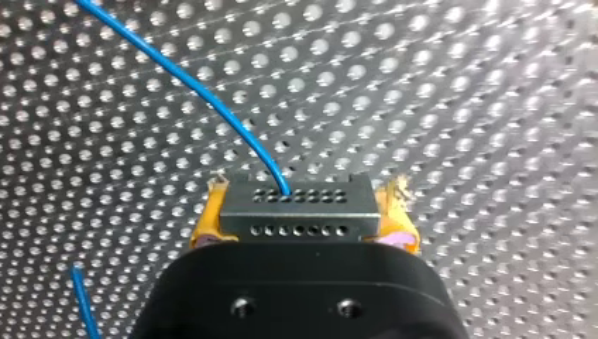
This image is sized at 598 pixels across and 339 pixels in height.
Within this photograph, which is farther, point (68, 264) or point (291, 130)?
point (68, 264)

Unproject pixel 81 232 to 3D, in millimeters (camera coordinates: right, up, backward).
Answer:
(-192, -52, -376)

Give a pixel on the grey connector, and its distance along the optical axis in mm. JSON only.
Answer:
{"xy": [299, 205], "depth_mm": 111}

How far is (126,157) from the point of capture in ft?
1.088

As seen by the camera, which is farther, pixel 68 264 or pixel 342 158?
pixel 68 264

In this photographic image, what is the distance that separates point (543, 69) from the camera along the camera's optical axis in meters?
0.247

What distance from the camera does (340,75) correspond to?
0.271 m

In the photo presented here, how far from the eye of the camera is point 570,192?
276 mm

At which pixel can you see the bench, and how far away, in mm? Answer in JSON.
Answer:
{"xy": [457, 106], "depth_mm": 266}

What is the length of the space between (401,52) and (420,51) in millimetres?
12

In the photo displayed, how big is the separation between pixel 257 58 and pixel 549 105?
0.183 meters

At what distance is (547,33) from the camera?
0.783 feet

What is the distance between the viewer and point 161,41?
28.5cm

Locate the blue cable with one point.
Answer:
(185,76)

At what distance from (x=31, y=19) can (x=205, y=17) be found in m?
0.129

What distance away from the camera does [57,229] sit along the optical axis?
0.381m

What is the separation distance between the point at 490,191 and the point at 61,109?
31.9 centimetres

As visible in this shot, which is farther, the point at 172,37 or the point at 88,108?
the point at 88,108

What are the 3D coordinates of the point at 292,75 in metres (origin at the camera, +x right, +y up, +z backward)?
(-0.003, 0.065, -0.277)

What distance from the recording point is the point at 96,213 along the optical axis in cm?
36.3
